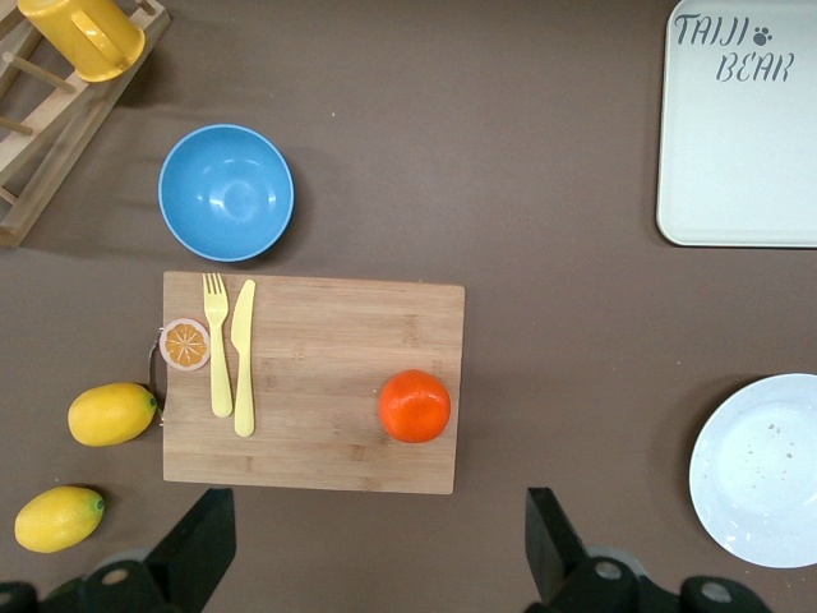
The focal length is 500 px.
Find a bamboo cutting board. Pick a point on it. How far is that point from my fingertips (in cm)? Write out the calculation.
Where the fingertips would meet: at (381, 499), depth: about 16.4 cm
Bamboo cutting board: at (329, 337), depth: about 54.6 cm
Ahead = object depth - fingertip depth = 54.6 - 16.4 = 38.2 cm
Right of the fingertips: about -8.1 cm
Down from the fingertips: about -3.4 cm
Total distance = sqrt(ahead^2 + right^2 + down^2) = sqrt(38.2^2 + (-8.1)^2 + (-3.4)^2) = 39.2 cm
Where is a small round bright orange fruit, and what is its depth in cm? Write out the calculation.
Pixel: (415, 401)
Edges: (414, 369), (414, 442)
Size in the image = 442 - 369 = 73 px
True size: about 7.3 cm
Distance = focal length * true size / size in the image = 500 * 7.3 / 73 = 50.0 cm
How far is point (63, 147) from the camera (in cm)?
50.9
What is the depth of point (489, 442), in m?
0.571
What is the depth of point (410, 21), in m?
0.527
